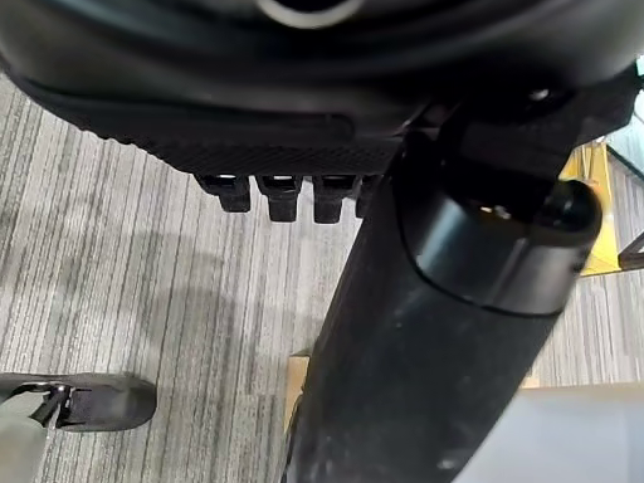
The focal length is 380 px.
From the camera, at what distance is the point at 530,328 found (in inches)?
2.29

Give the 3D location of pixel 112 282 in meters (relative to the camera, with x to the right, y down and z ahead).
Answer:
(-0.296, 0.059, 0.523)

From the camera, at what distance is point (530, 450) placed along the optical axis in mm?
281

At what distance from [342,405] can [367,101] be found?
52 mm

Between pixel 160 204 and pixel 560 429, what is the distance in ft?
1.798

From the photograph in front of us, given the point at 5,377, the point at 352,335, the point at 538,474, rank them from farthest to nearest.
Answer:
the point at 5,377
the point at 538,474
the point at 352,335

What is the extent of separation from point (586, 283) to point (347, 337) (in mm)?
1380

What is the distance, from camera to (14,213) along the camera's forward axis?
48.6 centimetres

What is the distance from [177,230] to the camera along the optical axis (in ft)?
1.891

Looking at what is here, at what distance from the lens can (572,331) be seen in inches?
42.84

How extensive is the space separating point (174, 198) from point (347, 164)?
0.560 metres

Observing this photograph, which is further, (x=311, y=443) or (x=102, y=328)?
(x=102, y=328)

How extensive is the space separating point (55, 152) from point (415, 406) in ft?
2.028

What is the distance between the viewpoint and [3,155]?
19.36 inches

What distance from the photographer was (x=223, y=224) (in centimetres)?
61.3

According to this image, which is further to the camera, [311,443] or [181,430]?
[181,430]

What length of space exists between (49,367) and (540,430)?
0.548 meters

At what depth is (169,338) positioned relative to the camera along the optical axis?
54.2 centimetres

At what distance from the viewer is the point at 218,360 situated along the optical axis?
1.874 feet

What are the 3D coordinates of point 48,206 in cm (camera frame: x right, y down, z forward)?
(-37.3, -4.6, 50.4)

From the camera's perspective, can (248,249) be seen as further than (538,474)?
Yes

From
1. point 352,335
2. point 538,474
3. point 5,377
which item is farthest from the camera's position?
point 5,377

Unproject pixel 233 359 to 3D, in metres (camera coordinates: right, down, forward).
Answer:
(-0.139, 0.186, 0.583)
